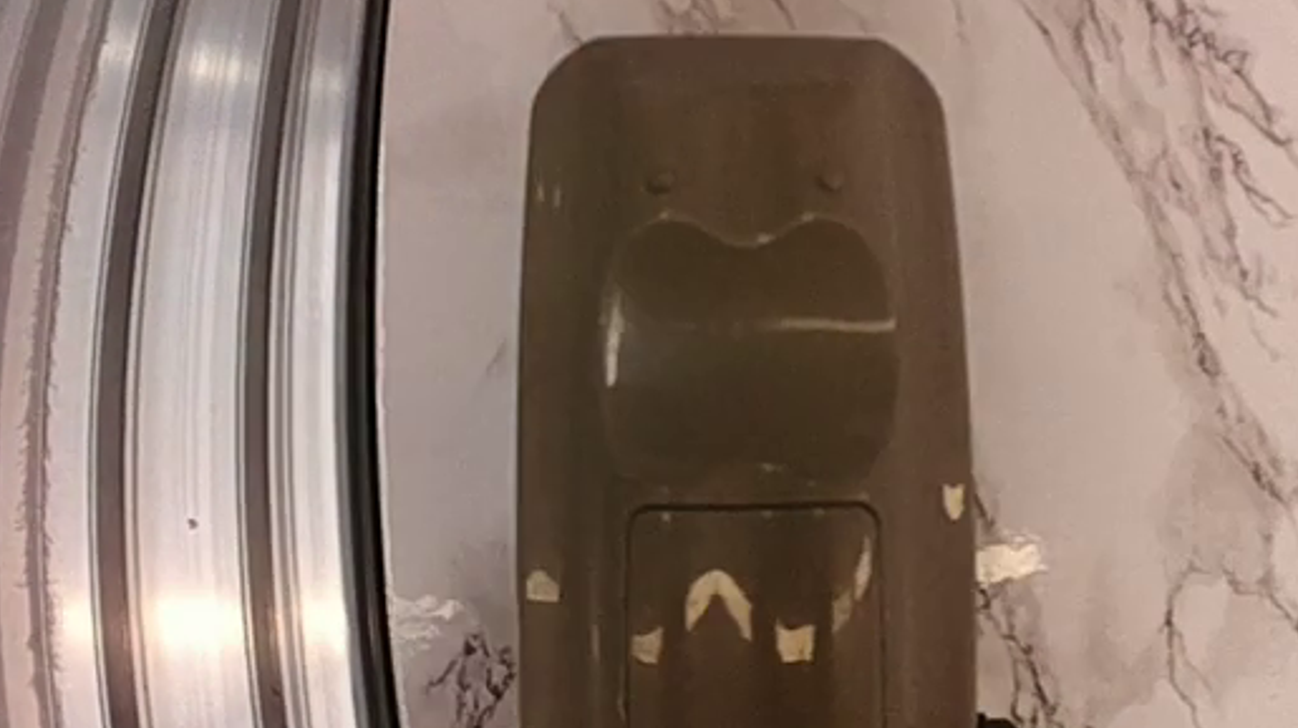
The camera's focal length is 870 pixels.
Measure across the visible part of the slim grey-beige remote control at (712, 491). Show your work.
True size ≈ 4.6 cm
Edges: (517, 491), (974, 491)
Size in pixels = 974 - 517 = 457 px
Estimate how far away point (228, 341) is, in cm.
13.4
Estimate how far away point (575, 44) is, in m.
0.163
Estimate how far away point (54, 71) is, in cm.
13.5
